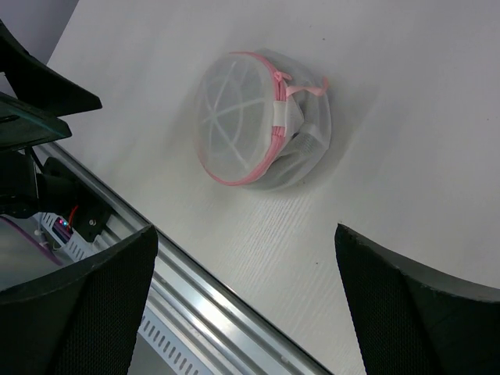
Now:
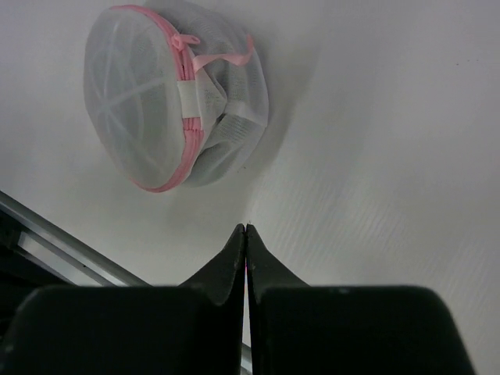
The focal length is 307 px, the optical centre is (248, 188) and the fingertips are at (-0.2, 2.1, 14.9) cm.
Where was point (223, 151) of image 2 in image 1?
[293, 161]
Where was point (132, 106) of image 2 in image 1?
[234, 116]
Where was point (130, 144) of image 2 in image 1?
[225, 144]
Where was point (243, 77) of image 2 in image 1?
[316, 107]
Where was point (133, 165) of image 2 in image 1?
[224, 160]
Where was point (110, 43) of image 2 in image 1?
[227, 74]
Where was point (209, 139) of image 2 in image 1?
[285, 148]
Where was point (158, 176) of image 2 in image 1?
[241, 171]
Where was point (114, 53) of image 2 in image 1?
[229, 81]
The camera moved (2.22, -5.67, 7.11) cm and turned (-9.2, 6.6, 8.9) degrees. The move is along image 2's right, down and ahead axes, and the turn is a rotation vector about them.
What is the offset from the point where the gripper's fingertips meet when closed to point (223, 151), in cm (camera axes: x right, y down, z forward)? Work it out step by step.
Match in image 1: (293, 161)
Lens distortion: small
With the camera's turn undone = (293, 161) rotated by (9.2, -6.6, -8.9) degrees = (249, 107)
Shift in y = 107 - 151 = -44 px
Pixels from centre = 107 - 188 = -81 px
Depth = (focal length * move down - pixels from centre * move ahead) / shift = (307 * (-5.67) - (-81) * 7.11) / (-44) = (-1740.69 - (-575.91)) / (-44) = -1164.78 / (-44) = 26.5 cm
Right of the camera = (x - centre x) * depth / focal length = (223 - 248) * 26.5 / 307 = -2.2 cm
Down from the camera = (y - centre y) * depth / focal length = (151 - 188) * 26.5 / 307 = -3.2 cm
From the fingertips = (right, down, depth) - fingertips = (-2.2, -3.2, 26.5) - (-0.2, 2.1, 14.9) = (-2.0, -5.3, 11.6) cm
If I closed now, would that point be between the fingertips? no
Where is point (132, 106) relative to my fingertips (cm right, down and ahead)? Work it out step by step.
Match in image 1: (234, 116)
Lens distortion: small
With the camera's turn undone = (234, 116) rotated by (9.2, -6.6, -8.9) degrees = (181, 66)
Shift in x = 181 - 132 = 49 px
Pixels from centre = 181 - 248 = -67 px
Depth = (focal length * move right - pixels from centre * move ahead) / shift = (307 * 2.22 - (-67) * 7.11) / 49 = (681.54 - (-476.37)) / 49 = 1157.91 / 49 = 23.6 cm
Right of the camera ≈ -9.1 cm
Down from the camera ≈ -6.4 cm
From the fingertips = (right, down, depth) - fingertips = (-9.1, -6.4, 23.6) - (-0.2, 2.1, 14.9) = (-8.9, -8.5, 8.7) cm
If I closed now, would that point be between the fingertips? no
